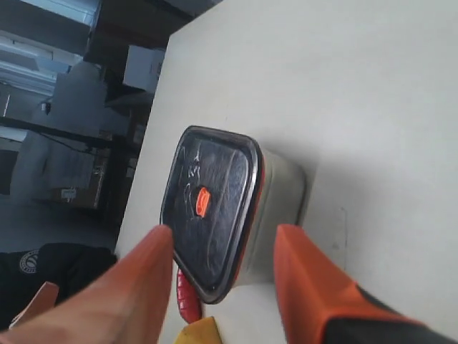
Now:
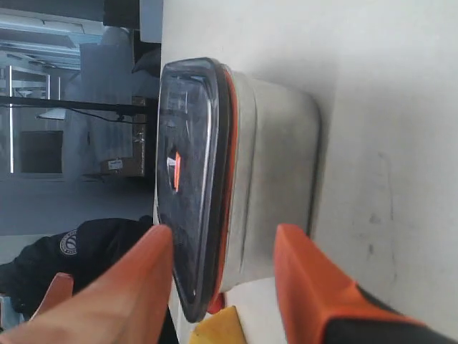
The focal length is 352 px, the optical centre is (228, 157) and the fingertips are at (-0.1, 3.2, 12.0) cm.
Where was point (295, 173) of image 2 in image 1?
[286, 214]
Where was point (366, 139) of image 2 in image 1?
[334, 198]
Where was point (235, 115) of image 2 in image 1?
[263, 173]
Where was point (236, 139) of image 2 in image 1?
[262, 188]
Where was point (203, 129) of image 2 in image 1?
[240, 178]
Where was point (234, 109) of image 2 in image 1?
[263, 169]
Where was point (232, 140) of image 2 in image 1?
[259, 188]
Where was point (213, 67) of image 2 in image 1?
[253, 143]
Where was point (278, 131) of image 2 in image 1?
[282, 187]
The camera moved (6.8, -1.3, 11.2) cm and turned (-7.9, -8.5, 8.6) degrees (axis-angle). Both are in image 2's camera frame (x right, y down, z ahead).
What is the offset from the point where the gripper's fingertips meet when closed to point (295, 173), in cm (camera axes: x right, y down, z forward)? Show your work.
Match in image 1: (286, 214)
Lens distortion: small
Corrected for the turn = (286, 214) rotated by (7.9, 8.5, -8.6) degrees = (345, 153)
Parallax in x = 345 - 295 = 50 px
Pixels from centre = 345 - 228 = 117 px
Depth = (focal length * move right - pixels from centre * move ahead) / parallax = (352 * 6.8 - 117 * 11.2) / 50 = (2393.6 - 1310.4) / 50 = 1083.2 / 50 = 21.7 cm
Right of the camera = (x - centre x) * depth / focal length = (295 - 228) * 21.7 / 352 = 4.1 cm
Down from the camera = (y - centre y) * depth / focal length = (173 - 157) * 21.7 / 352 = 1.0 cm
Offset = (right, down, depth) - fingertips = (4.1, 1.0, 21.7) - (-0.1, 3.2, 12.0) = (4.2, -2.2, 9.7) cm
Is that point where the fingertips would close? no
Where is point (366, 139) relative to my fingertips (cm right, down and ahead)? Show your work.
Match in image 1: (334, 198)
Lens distortion: small
Corrected for the turn = (334, 198) rotated by (7.9, 8.5, -8.6) degrees = (395, 129)
Parallax in x = 395 - 366 = 29 px
Pixels from centre = 395 - 228 = 167 px
Depth = (focal length * move right - pixels from centre * move ahead) / parallax = (352 * 6.8 - 167 * 11.2) / 29 = (2393.6 - 1870.4) / 29 = 523.2 / 29 = 18.0 cm
Right of the camera = (x - centre x) * depth / focal length = (366 - 228) * 18.0 / 352 = 7.1 cm
Down from the camera = (y - centre y) * depth / focal length = (139 - 157) * 18.0 / 352 = -0.9 cm
Offset = (right, down, depth) - fingertips = (7.1, -0.9, 18.0) - (-0.1, 3.2, 12.0) = (7.2, -4.1, 6.0) cm
Is that point where the fingertips would close? no
